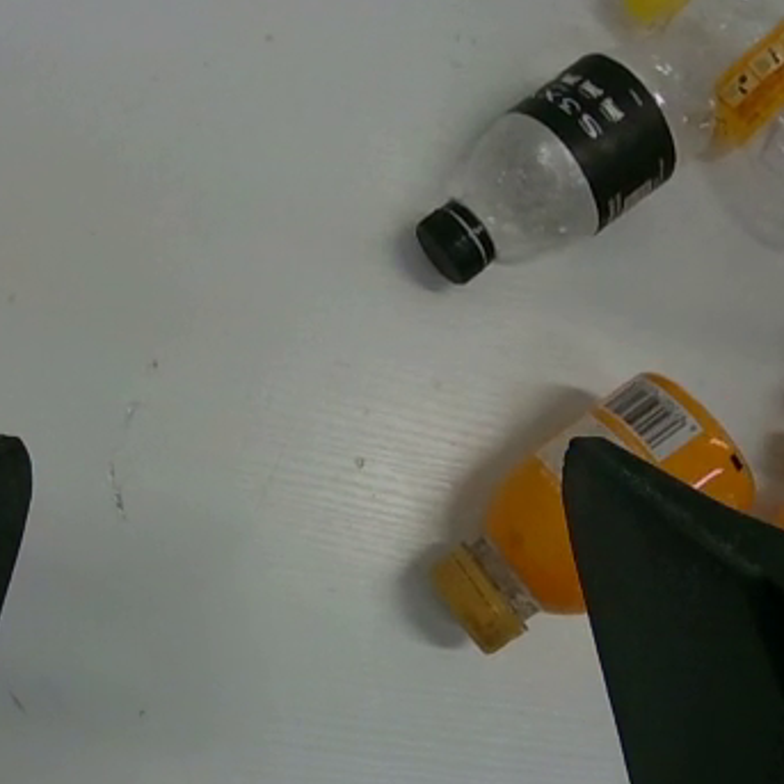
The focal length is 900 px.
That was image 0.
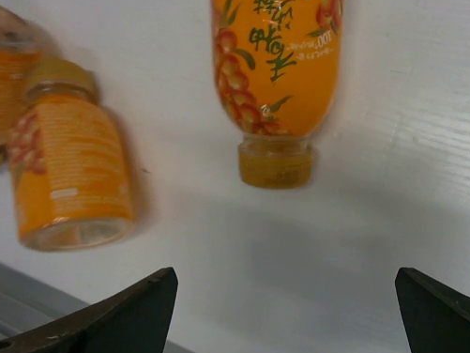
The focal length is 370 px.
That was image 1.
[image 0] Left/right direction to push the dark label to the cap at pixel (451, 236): left.
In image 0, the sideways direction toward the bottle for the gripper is right.
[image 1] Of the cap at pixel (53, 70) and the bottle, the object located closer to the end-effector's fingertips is the bottle.
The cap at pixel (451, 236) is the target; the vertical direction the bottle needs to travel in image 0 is up.
